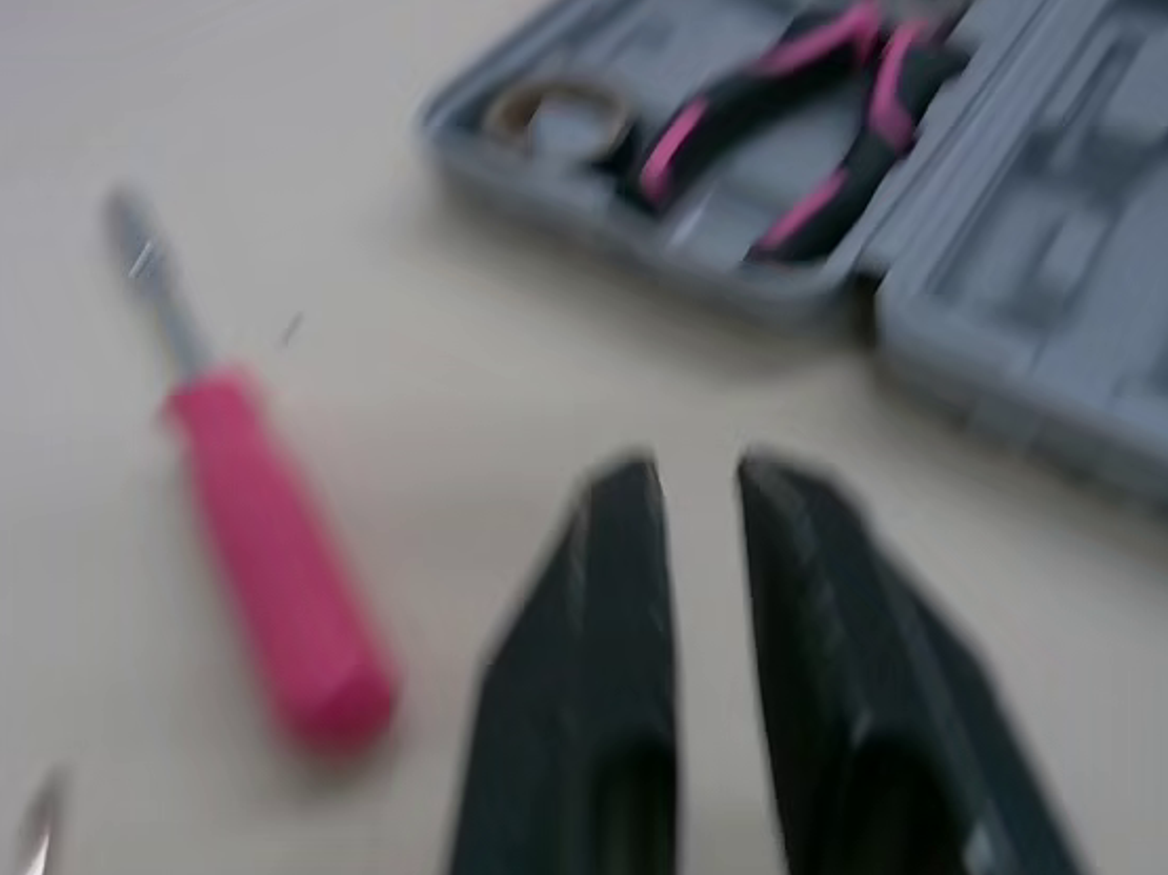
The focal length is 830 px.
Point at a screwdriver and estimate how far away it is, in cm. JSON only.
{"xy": [329, 680], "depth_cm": 13.5}
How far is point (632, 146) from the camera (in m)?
0.23
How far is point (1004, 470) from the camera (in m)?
0.17
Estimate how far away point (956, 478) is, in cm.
16.8
